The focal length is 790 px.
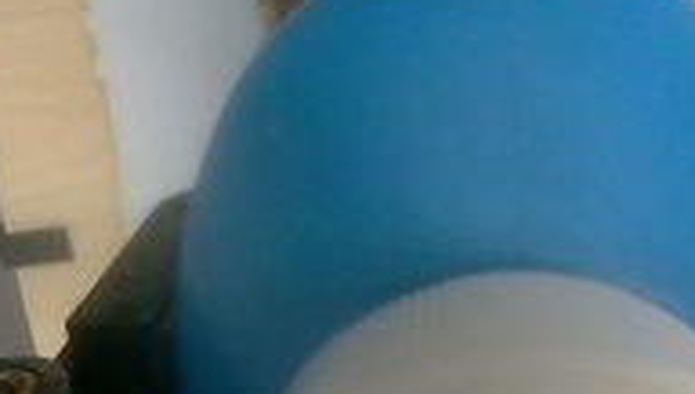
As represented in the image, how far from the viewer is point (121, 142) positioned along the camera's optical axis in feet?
1.430

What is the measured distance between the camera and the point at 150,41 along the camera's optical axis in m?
0.422

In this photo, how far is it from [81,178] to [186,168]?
0.068 meters

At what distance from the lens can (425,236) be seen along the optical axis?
0.253ft

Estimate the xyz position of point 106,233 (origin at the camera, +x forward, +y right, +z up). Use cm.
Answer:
(46.1, -14.0, -2.1)

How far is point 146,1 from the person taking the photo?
41.8 centimetres

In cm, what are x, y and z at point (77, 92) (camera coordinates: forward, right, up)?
(44.3, -15.0, 5.9)

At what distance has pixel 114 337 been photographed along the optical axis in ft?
0.294

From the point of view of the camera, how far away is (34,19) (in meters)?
0.437

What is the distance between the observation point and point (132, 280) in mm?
99

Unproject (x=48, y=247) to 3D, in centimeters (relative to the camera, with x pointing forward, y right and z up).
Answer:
(46.7, -17.6, -3.0)

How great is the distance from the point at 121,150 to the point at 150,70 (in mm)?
48

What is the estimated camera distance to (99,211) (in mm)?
458

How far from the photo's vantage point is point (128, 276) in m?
0.100
